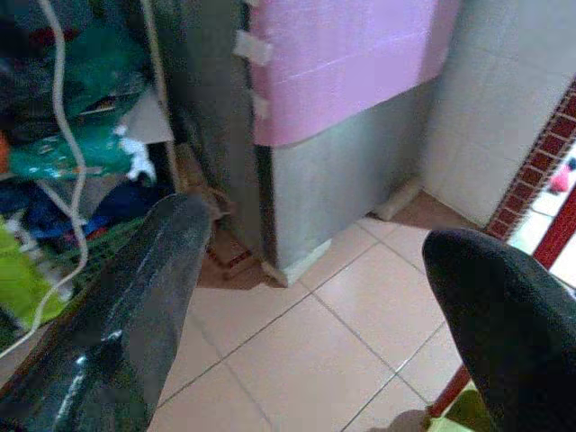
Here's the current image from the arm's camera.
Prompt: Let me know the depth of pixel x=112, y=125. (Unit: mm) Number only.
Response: 668

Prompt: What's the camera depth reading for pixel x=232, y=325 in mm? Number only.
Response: 926

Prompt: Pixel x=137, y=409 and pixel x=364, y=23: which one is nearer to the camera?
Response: pixel x=137, y=409

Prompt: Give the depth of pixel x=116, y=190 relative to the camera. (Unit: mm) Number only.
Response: 835

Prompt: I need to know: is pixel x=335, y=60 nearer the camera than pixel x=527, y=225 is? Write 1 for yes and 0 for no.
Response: 1

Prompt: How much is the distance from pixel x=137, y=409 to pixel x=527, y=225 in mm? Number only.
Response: 1362

